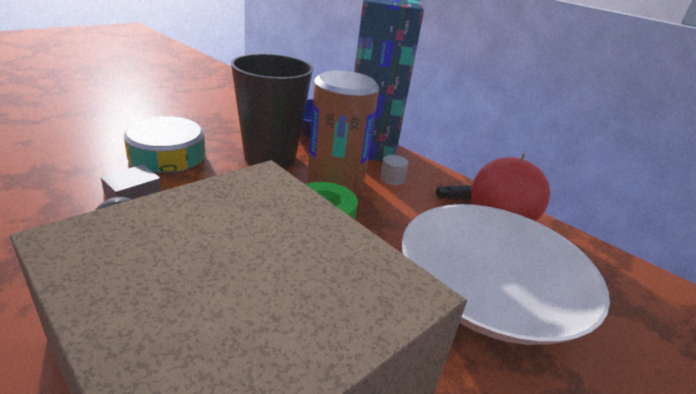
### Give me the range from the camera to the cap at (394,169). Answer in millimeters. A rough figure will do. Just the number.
516

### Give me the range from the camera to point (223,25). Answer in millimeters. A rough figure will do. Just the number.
2649

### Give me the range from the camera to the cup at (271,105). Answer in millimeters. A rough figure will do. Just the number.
470

